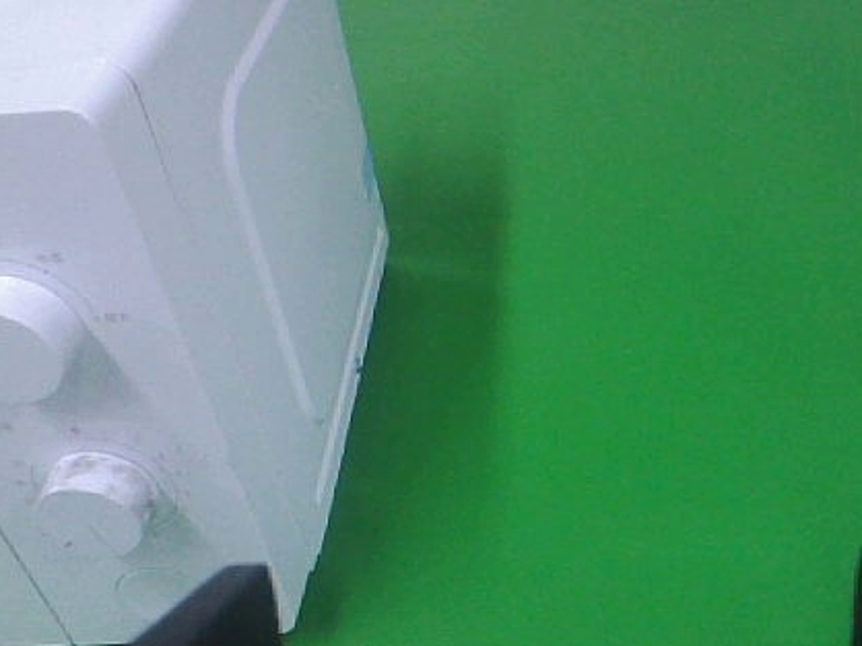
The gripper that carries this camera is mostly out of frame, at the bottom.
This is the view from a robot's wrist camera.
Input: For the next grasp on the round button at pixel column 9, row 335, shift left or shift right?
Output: Left.
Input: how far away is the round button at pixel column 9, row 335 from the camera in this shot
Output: 12.0 in.
